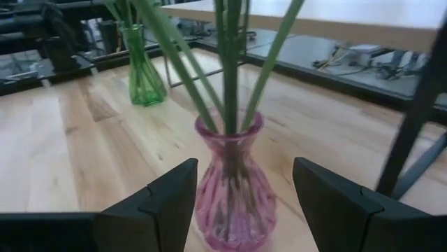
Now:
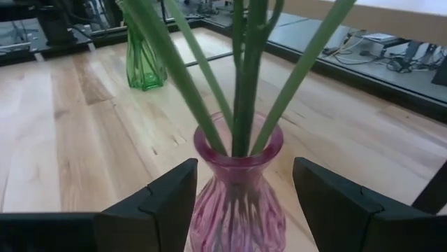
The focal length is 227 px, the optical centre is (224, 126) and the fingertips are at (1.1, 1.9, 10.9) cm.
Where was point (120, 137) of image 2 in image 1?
[127, 147]
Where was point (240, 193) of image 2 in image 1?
[234, 168]
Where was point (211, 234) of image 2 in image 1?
[212, 208]
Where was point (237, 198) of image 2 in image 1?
[233, 176]
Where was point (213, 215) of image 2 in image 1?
[213, 192]
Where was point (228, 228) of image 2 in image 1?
[227, 201]
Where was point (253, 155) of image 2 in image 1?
[241, 132]
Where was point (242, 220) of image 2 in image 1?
[238, 195]
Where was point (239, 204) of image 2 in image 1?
[234, 181]
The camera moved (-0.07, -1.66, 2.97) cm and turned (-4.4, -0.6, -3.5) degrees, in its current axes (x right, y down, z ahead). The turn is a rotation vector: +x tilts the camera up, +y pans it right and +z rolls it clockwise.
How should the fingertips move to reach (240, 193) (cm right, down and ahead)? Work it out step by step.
Match in image 1: (234, 168)
Lens distortion: small
With the camera's turn undone = (234, 168) rotated by (4.4, 0.6, 3.5) degrees = (234, 151)
Parallax in y = 151 - 193 = -42 px
Pixels from centre = 151 - 126 = 25 px
Depth = (focal length * move down - pixels from centre * move ahead) / parallax = (227 * (-1.66) - 25 * 2.97) / (-42) = (-376.82 - 74.25) / (-42) = -451.07 / (-42) = 10.7 cm
Right of the camera = (x - centre x) * depth / focal length = (240 - 224) * 10.7 / 227 = 0.8 cm
Down from the camera = (y - centre y) * depth / focal length = (193 - 126) * 10.7 / 227 = 3.2 cm
From the fingertips = (right, down, depth) - fingertips = (0.8, 3.2, 10.7) - (1.1, 1.9, 10.9) = (-0.3, 1.3, -0.2) cm
Between the fingers? maybe
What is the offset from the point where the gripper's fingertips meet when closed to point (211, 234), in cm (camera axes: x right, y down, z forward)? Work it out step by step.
Match in image 1: (212, 208)
Lens distortion: small
With the camera's turn undone = (212, 208) rotated by (4.4, 0.6, 3.5) degrees = (210, 188)
Parallax in y = 188 - 234 = -46 px
Pixels from centre = 188 - 126 = 62 px
Depth = (focal length * move down - pixels from centre * move ahead) / parallax = (227 * (-1.66) - 62 * 2.97) / (-46) = (-376.82 - 184.14) / (-46) = -560.96 / (-46) = 12.2 cm
Right of the camera = (x - centre x) * depth / focal length = (211 - 224) * 12.2 / 227 = -0.7 cm
Down from the camera = (y - centre y) * depth / focal length = (234 - 126) * 12.2 / 227 = 5.8 cm
From the fingertips = (right, down, depth) - fingertips = (-0.7, 5.8, 12.2) - (1.1, 1.9, 10.9) = (-1.8, 3.9, 1.3) cm
Between the fingers? no
